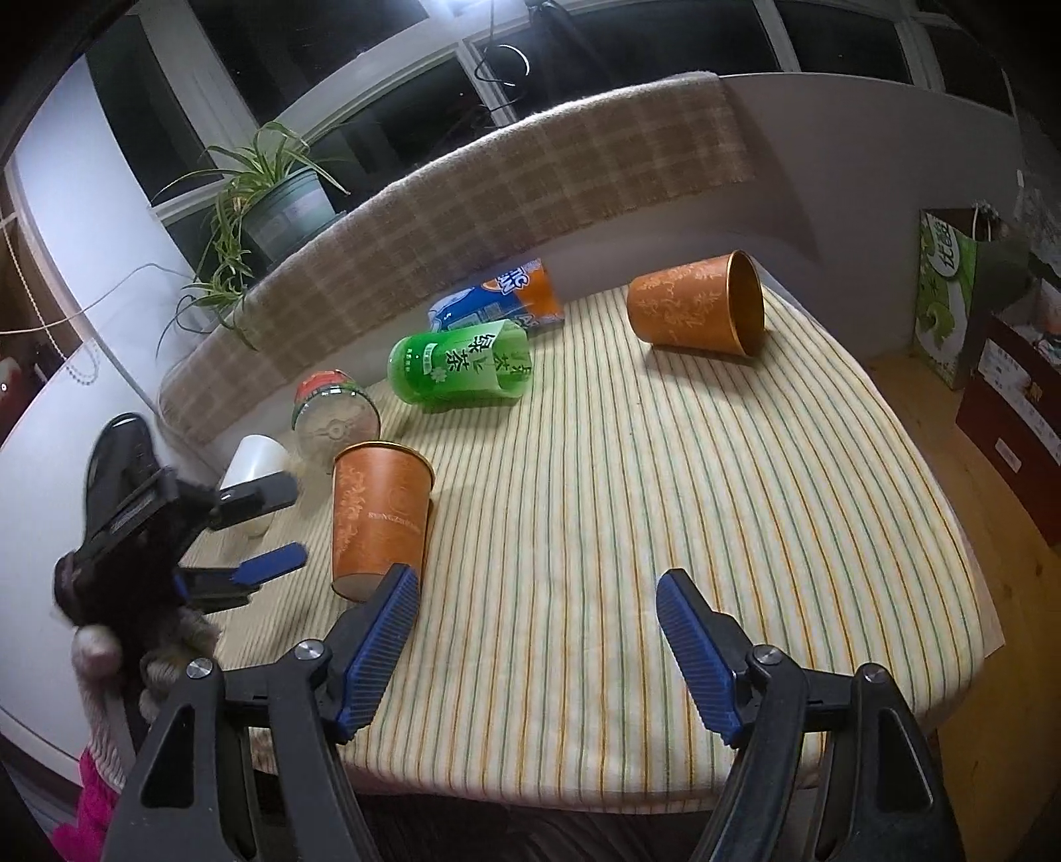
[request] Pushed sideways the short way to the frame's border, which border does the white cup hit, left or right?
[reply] left
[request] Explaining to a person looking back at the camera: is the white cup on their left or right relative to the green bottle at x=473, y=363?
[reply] right
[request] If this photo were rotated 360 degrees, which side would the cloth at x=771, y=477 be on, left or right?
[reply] right
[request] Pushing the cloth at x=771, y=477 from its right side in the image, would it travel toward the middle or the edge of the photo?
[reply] the middle
